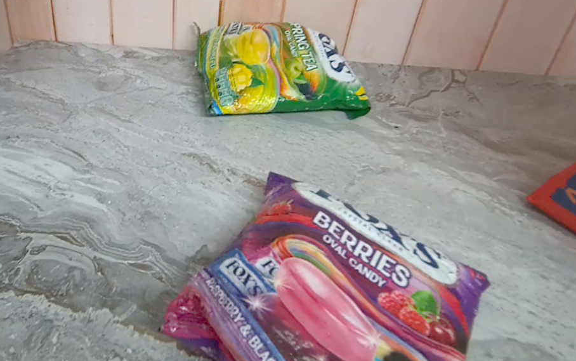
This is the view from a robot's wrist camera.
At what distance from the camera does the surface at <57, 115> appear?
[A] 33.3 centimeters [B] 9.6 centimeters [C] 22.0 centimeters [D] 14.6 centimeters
[A]
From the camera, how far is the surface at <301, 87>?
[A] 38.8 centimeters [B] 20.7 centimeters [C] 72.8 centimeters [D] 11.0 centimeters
[A]
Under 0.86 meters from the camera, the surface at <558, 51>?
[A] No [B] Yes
[B]
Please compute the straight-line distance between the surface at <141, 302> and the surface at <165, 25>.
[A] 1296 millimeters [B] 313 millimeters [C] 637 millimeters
[B]
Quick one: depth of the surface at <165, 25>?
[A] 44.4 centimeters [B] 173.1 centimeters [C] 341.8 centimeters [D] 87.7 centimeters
[A]
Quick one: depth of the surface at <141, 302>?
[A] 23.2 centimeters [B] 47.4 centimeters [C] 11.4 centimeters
[A]
